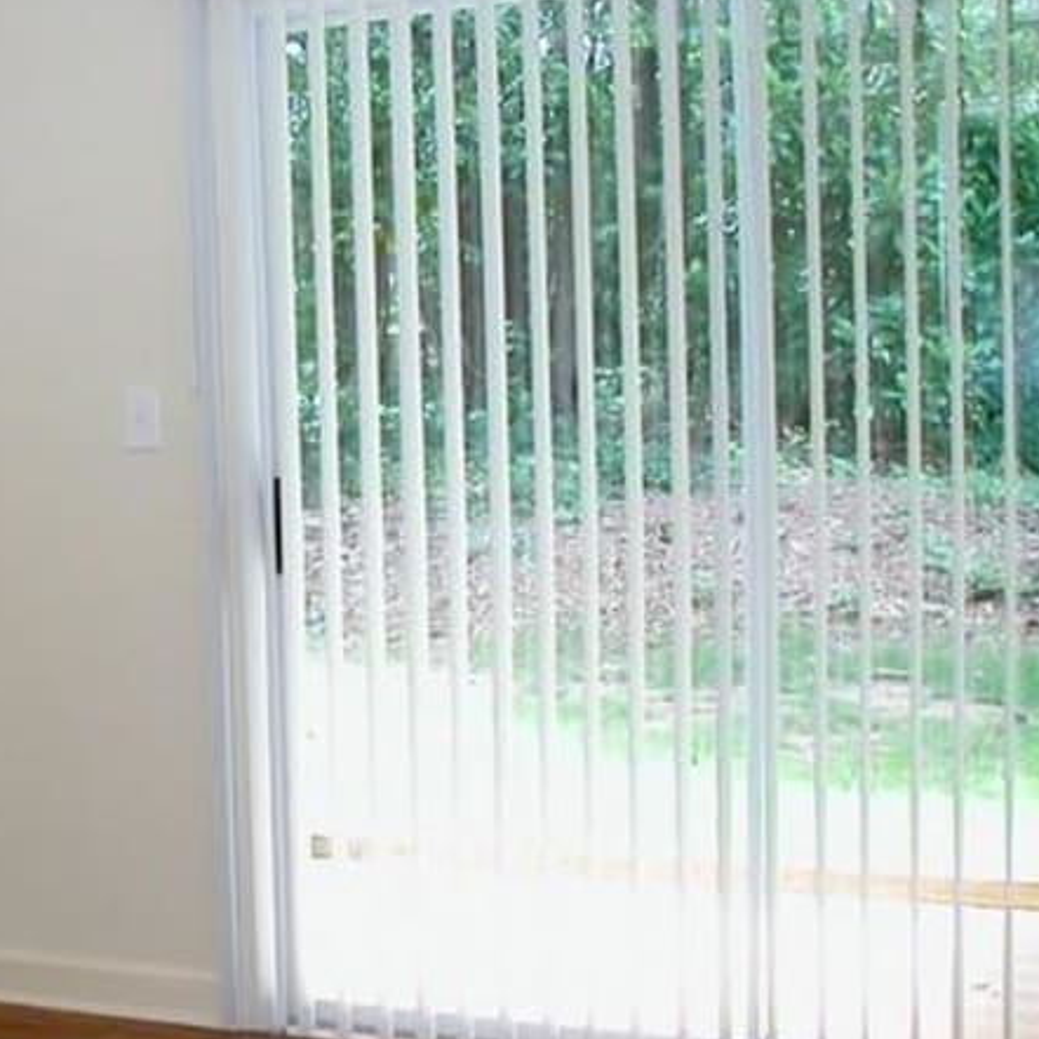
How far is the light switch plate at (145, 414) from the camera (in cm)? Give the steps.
Opposite edges: (142, 385), (142, 452)
Real size ≈ 13.9 cm
Size in pixels = 452 - 385 = 67 px
Focal length ≈ 1680 px
Distance = focal length × real size / size in pixels = 1680 × 13.9 / 67 = 348.5 cm
